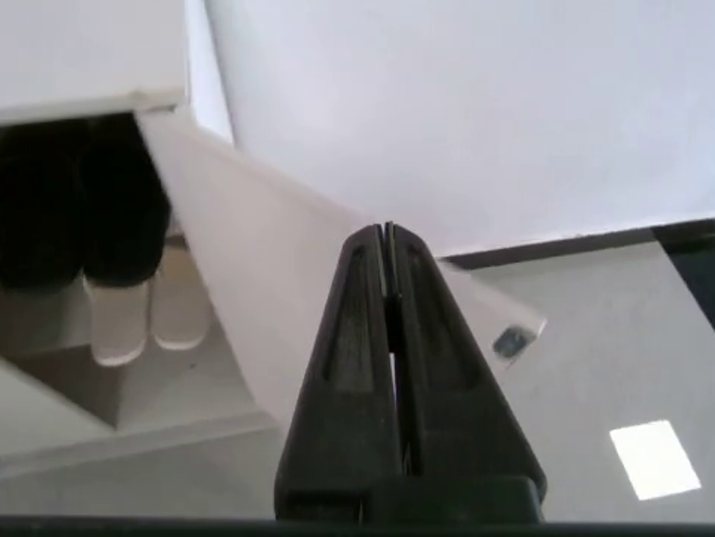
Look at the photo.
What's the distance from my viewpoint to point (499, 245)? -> Roughly 1.181 meters.
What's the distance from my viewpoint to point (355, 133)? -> Roughly 0.818 meters.
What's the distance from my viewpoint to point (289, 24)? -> Roughly 0.645 meters.
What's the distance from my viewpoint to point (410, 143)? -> Roughly 0.858 meters.
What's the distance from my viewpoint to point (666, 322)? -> Roughly 1.100 meters.
